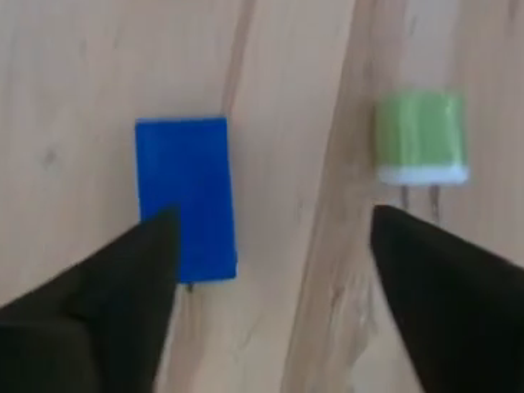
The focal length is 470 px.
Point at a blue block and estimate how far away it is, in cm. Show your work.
Location: (184, 155)
Endpoints: (180, 119), (191, 283)
Size in pixels = √((191 − 180)² + (283 − 119)²) = 164 px
True size ≈ 5.9 cm
Distance from the camera = focal length × true size ÷ size in pixels = 470 × 5.9 ÷ 164 = 16.9 cm
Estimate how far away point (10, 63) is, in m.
0.184
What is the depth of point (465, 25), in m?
0.203
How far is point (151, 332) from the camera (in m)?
0.082
